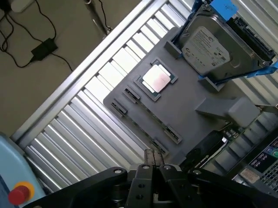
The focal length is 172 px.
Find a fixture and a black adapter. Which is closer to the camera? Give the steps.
Fixture: at (182, 107), depth ≈ 33.2 cm
Black adapter: at (43, 49), depth ≈ 121.0 cm
Compare the depths: 33.2 < 121.0
Answer: fixture
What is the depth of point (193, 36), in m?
0.24
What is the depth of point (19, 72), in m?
1.24
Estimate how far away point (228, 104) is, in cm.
21.4
